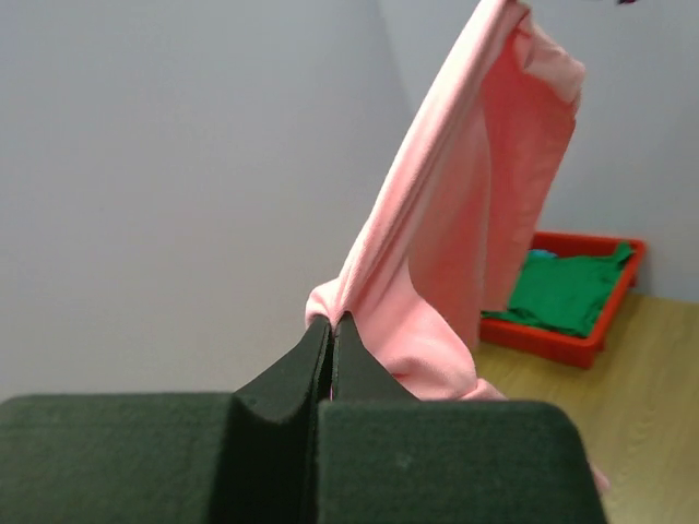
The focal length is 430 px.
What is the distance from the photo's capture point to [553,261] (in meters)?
0.880

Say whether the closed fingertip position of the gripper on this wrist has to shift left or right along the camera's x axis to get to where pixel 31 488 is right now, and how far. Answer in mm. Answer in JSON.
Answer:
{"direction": "left", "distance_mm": 16}

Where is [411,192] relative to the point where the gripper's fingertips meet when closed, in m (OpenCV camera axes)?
(0.027, -0.044, -0.002)

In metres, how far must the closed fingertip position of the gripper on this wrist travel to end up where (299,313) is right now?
0.710

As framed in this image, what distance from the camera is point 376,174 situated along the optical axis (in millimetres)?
920

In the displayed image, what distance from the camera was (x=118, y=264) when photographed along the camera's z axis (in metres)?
0.628

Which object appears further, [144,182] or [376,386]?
[144,182]

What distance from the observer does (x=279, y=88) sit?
0.749m

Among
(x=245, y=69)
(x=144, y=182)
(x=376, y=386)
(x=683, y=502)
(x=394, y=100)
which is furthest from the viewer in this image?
(x=394, y=100)

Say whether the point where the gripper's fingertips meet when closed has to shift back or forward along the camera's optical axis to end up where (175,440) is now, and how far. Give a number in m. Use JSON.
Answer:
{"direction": "back", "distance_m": 0.118}

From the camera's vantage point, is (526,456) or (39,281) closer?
(526,456)

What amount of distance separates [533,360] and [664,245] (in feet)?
1.048

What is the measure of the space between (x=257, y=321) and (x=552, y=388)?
0.524 m

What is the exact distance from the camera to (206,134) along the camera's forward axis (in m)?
0.683

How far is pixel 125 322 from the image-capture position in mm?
644

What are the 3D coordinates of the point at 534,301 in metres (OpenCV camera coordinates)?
(0.332, 0.063, 0.776)

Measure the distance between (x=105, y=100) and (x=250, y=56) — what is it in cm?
24.3

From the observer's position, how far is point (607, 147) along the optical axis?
2.417 ft

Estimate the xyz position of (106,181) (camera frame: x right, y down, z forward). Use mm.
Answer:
(-350, -122, 603)

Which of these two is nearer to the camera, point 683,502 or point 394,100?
point 683,502

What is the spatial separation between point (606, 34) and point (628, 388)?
1.779 feet

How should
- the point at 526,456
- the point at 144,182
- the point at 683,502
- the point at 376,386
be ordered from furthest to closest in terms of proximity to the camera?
the point at 144,182 → the point at 683,502 → the point at 376,386 → the point at 526,456

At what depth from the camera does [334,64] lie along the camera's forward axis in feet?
2.667

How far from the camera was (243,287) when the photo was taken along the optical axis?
2.503 ft

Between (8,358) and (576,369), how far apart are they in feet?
2.779

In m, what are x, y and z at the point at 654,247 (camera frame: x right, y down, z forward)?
(0.559, -0.037, 0.782)

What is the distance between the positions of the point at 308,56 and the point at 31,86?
434 mm
